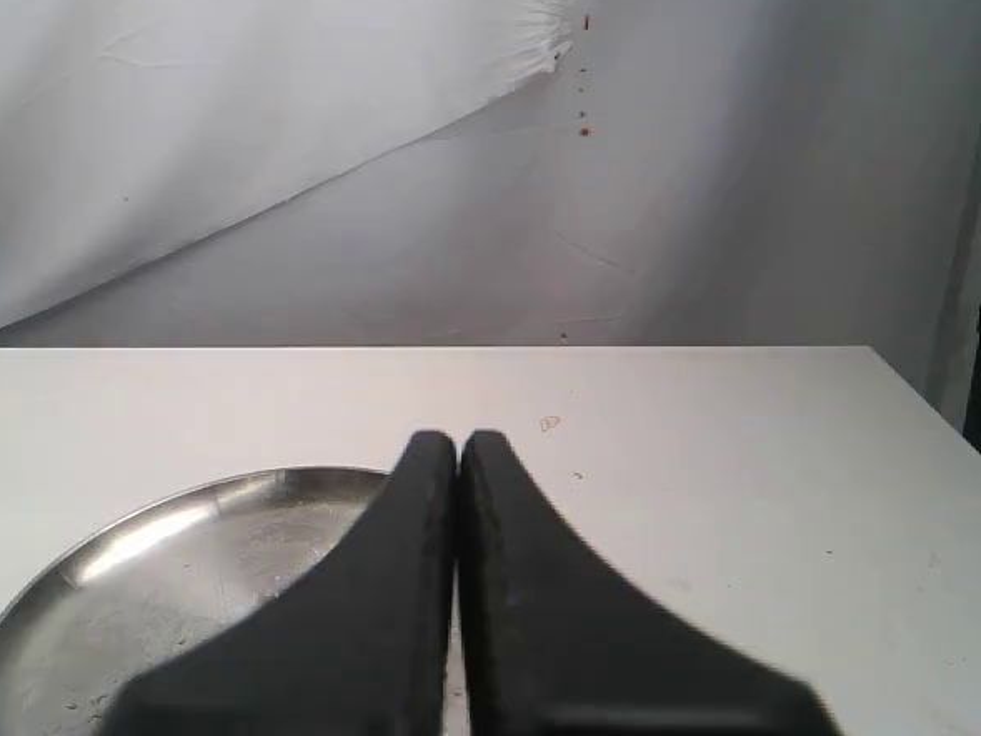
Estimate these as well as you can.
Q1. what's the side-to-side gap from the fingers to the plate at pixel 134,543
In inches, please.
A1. 6.7 left

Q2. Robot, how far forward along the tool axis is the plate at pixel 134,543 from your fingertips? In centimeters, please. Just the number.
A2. 28.3

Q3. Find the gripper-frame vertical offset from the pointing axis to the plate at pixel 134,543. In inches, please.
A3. 8.2 down

